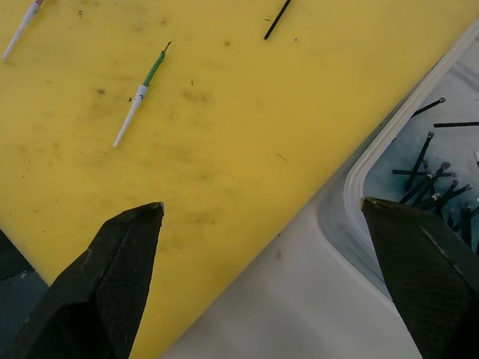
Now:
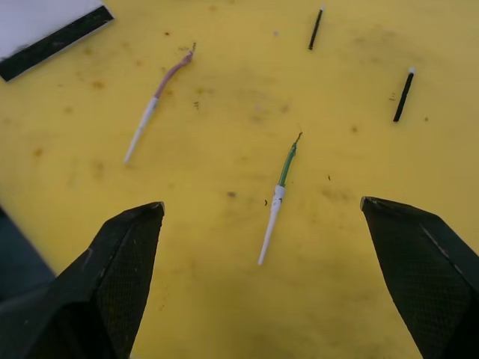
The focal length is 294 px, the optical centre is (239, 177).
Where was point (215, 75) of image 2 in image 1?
out of view
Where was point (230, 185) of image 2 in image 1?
[101, 84]
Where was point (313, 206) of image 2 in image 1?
[173, 104]
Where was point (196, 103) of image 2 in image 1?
[80, 12]
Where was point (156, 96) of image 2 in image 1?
[37, 2]
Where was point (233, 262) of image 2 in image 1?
[93, 145]
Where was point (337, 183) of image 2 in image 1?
[199, 87]
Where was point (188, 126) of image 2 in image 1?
[68, 31]
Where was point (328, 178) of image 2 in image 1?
[191, 83]
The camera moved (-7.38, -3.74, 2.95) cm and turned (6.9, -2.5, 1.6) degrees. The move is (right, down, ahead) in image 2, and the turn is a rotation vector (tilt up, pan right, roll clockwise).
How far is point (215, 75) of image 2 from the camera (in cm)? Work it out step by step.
In image 1: out of view, so can't triangulate
Depth by eye ~ 19.0 cm
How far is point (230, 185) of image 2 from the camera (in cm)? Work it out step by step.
In image 1: (101, 84)
Lens distortion: small
Corrected for the turn = (101, 84) rotated by (-6.9, 2.5, -1.6) degrees = (118, 127)
Parallax in x = 118 - 230 = -112 px
Pixels from centre = 118 - 239 = -121 px
Depth = (focal length * move right - pixels from centre * move ahead) / parallax = (294 * (-7.38) - (-121) * 2.95) / (-112) = (-2169.72 - (-356.95)) / (-112) = -1812.77 / (-112) = 16.2 cm
